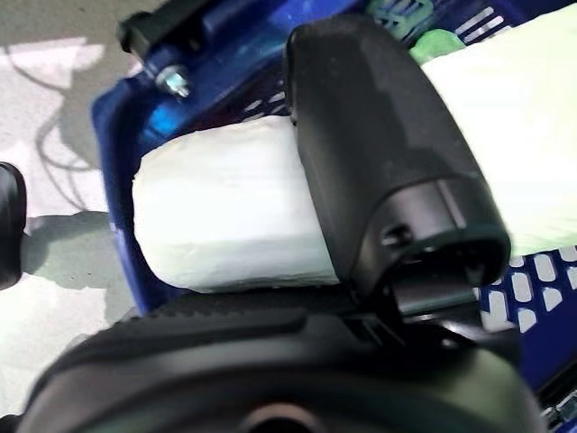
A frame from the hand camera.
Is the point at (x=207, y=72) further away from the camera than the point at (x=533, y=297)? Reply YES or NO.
NO
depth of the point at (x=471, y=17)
The depth is 0.28 metres.
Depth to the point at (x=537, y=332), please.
It's roughly 0.17 metres from the lens.
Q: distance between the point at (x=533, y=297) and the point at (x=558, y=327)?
Straight line: 0.03 metres.
